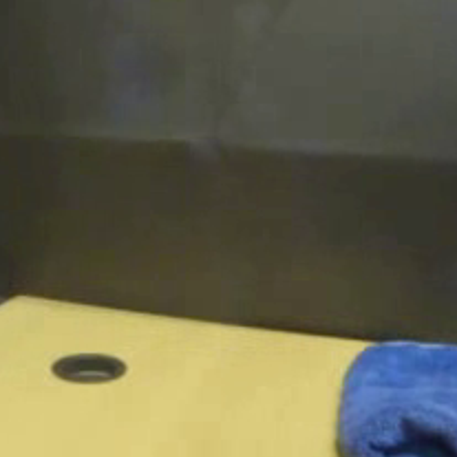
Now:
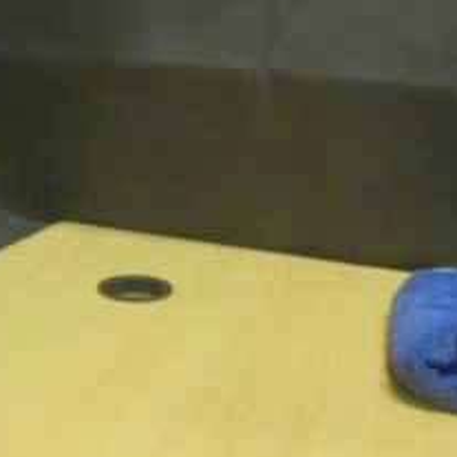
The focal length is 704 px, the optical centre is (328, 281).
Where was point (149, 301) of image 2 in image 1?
[103, 381]
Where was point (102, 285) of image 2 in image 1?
[57, 365]
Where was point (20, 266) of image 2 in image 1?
out of view
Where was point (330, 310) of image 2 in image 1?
[280, 388]
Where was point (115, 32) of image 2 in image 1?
[65, 104]
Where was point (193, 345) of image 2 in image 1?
[145, 426]
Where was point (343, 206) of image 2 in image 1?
[296, 275]
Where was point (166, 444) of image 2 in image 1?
out of view
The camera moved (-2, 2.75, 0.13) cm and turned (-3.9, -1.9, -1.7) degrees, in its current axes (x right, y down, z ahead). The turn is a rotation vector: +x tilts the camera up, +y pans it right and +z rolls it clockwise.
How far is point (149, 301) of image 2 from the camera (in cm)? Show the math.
Match in image 1: (103, 381)
Lens distortion: too large to triangulate
Depth ≈ 52.1 cm
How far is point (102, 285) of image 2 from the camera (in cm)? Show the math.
Match in image 1: (57, 365)
Lens distortion: too large to triangulate
Depth ≈ 54.0 cm
